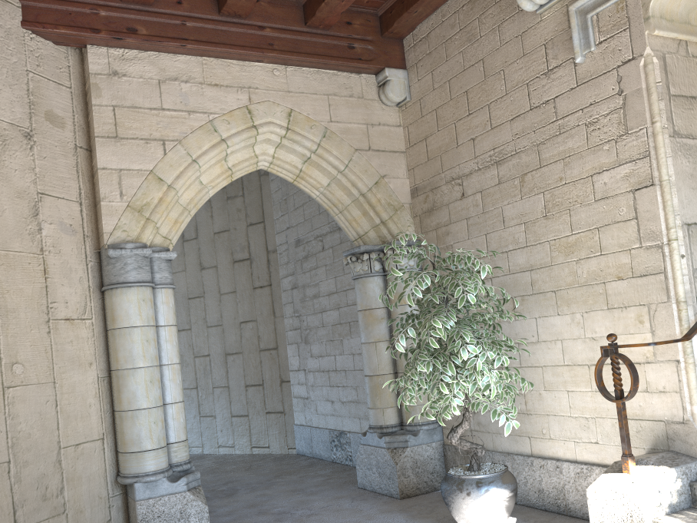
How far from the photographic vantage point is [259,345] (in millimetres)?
7184

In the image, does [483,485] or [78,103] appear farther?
[78,103]

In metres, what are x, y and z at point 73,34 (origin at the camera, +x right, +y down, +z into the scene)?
(-1.53, -1.26, 3.85)

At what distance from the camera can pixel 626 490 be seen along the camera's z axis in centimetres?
284

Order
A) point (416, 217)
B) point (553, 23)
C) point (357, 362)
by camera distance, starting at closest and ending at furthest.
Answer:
1. point (553, 23)
2. point (416, 217)
3. point (357, 362)

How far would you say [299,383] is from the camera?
674cm

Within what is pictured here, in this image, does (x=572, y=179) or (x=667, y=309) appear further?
(x=572, y=179)

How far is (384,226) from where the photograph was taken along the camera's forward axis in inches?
191

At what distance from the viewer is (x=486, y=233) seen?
4.20 meters

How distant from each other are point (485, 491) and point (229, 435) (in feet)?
14.9

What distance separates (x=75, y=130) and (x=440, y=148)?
2274 millimetres

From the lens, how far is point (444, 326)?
132 inches

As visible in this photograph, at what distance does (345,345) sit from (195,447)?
284 centimetres

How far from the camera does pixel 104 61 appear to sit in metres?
4.03

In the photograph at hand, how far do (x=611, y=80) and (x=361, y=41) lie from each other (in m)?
1.93

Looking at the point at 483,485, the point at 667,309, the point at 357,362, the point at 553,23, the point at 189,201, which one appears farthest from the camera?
the point at 357,362

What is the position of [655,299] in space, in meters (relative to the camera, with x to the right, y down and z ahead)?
(1.42, 0.18, 3.17)

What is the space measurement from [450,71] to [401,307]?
158 centimetres

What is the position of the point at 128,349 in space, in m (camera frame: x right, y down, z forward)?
(-1.23, 0.49, 3.77)

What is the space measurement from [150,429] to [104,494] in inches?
17.5

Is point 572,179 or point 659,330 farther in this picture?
point 572,179

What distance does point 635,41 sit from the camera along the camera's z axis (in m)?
3.24

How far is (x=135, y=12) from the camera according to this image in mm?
4028
